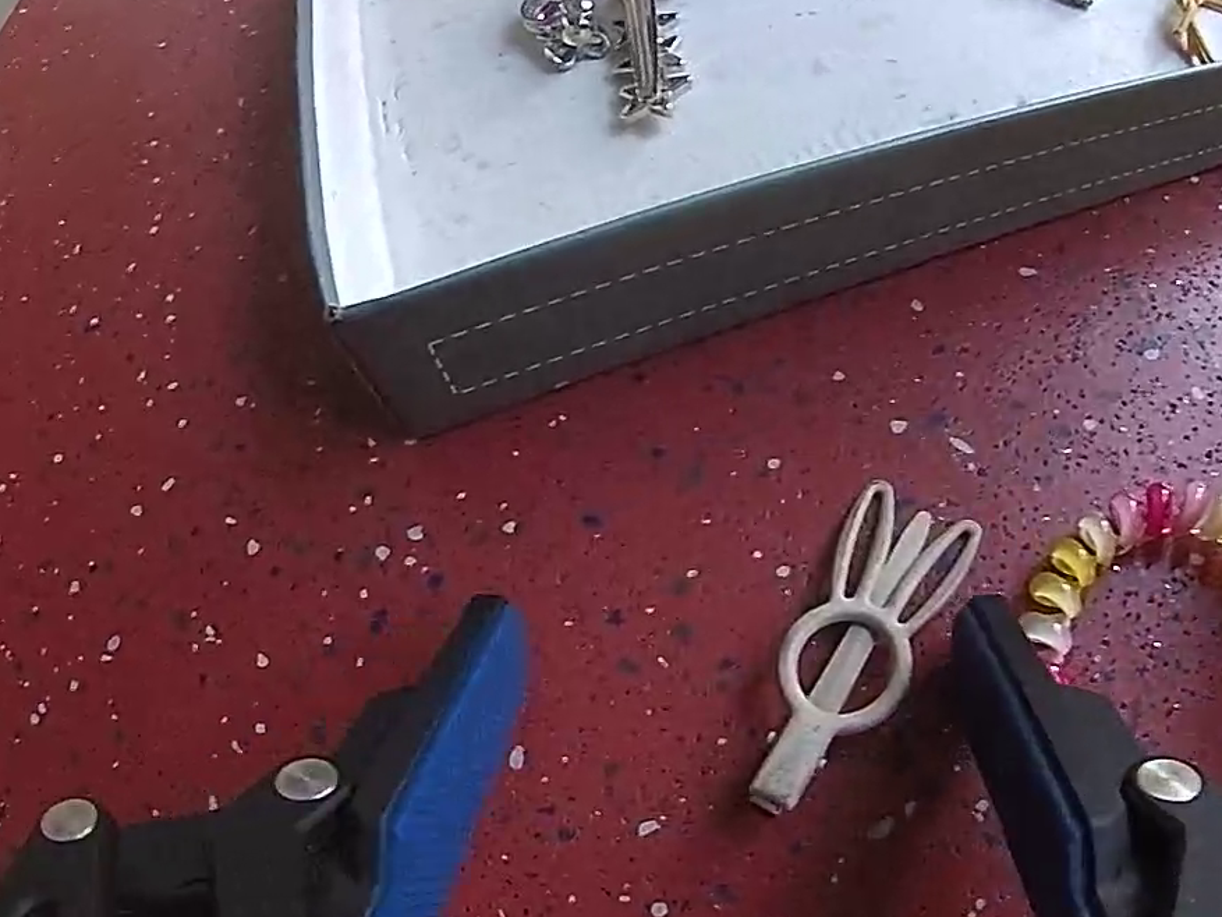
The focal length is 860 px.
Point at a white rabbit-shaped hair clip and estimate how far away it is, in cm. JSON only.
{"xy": [854, 650], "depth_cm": 12.0}
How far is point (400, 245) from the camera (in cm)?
16.9
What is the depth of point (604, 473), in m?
0.142
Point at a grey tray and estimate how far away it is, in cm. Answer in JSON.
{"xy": [868, 259], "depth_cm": 15.4}
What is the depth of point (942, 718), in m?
0.118
